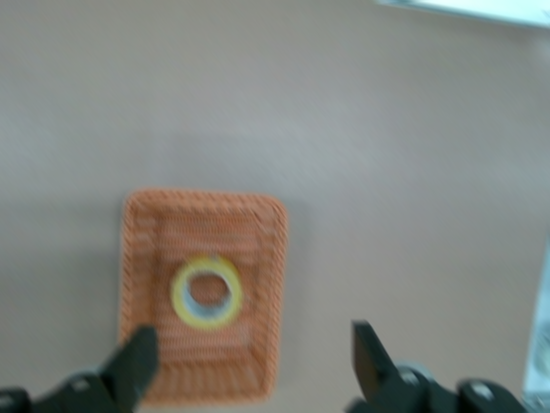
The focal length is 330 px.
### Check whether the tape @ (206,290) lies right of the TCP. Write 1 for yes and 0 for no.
0

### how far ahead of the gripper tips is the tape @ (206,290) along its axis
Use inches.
Approximately 16 inches.

